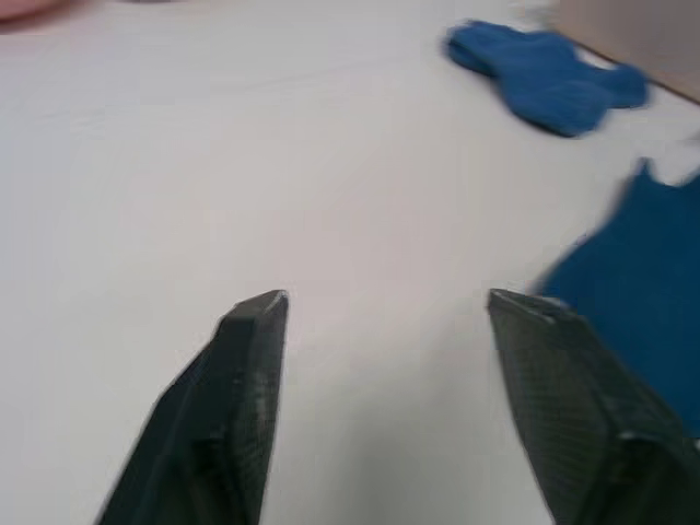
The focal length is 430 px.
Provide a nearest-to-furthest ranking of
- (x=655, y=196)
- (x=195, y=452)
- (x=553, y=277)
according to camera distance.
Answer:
1. (x=195, y=452)
2. (x=553, y=277)
3. (x=655, y=196)

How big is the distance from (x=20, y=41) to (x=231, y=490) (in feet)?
1.26

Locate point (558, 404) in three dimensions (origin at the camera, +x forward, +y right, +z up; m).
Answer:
(0.067, 0.032, -0.022)

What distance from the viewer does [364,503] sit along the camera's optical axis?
0.276 ft

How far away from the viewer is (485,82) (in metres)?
0.35

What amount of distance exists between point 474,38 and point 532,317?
36.7 cm

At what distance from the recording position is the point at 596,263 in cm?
20.3

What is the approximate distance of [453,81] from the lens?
342 millimetres

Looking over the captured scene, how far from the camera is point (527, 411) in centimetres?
7.8

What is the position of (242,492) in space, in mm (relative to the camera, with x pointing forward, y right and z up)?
(61, -15, -33)

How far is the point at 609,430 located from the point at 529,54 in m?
0.38

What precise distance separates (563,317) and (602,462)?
24mm

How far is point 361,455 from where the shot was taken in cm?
9.4

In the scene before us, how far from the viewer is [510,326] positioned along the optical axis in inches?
3.41

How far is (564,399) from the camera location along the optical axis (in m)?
0.07

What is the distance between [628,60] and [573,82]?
124 mm

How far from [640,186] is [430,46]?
0.733ft

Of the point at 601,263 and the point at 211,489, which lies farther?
the point at 601,263

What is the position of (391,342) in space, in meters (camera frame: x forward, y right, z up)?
(0.133, 0.013, -0.025)

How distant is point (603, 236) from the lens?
21.8cm

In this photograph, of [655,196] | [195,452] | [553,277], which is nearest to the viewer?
[195,452]

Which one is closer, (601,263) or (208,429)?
(208,429)

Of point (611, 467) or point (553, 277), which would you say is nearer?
point (611, 467)
